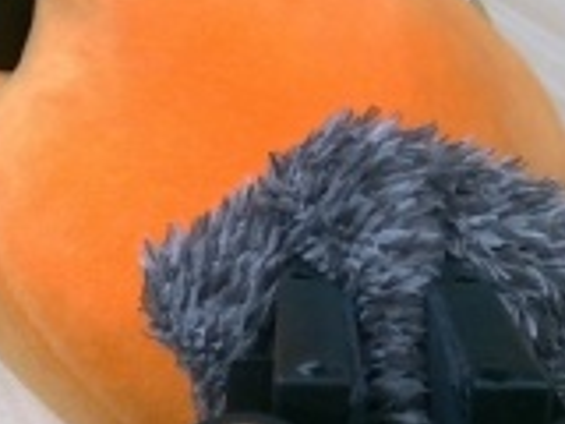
* **sensor-to-spot at pixel (210, 146) distance:** 5.0 in.
* **greater camera distance (the spot at pixel (256, 291), the spot at pixel (118, 174)):** The spot at pixel (118, 174).
* **range to the spot at pixel (238, 302):** 3.8 in.
* **estimated depth of the spot at pixel (157, 323):** 4.0 in.
* **sensor-to-spot at pixel (319, 238) distance:** 4.0 in.
* **estimated depth of the spot at pixel (330, 143):** 4.2 in.
